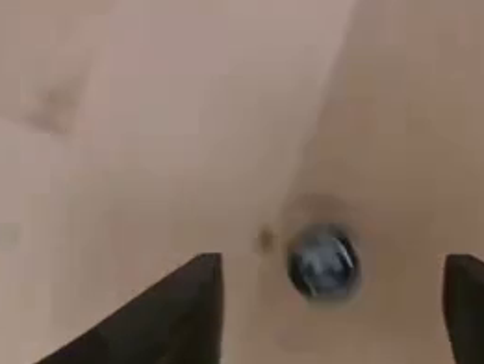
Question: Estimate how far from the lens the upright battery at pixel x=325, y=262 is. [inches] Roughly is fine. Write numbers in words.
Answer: five inches

